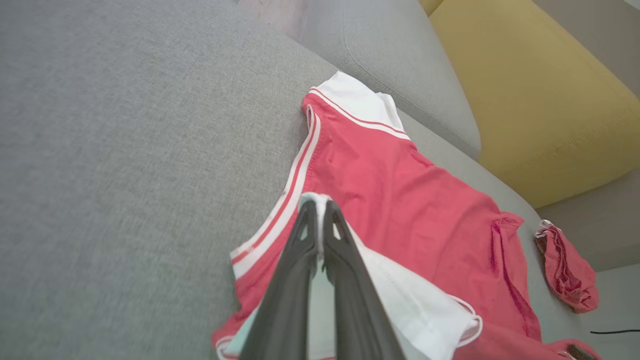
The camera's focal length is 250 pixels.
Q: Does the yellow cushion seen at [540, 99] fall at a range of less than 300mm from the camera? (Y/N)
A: N
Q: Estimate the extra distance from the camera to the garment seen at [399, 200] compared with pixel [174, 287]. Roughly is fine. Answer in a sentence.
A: The range offset of the garment seen at [399, 200] beyond pixel [174, 287] is 131mm.
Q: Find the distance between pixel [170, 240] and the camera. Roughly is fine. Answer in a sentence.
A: Pixel [170, 240] lies at roughly 147mm from the camera.
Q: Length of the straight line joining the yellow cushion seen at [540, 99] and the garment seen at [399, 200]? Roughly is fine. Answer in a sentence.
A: From the yellow cushion seen at [540, 99] to the garment seen at [399, 200] it is 726mm.
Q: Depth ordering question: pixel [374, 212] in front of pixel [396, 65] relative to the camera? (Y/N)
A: Y
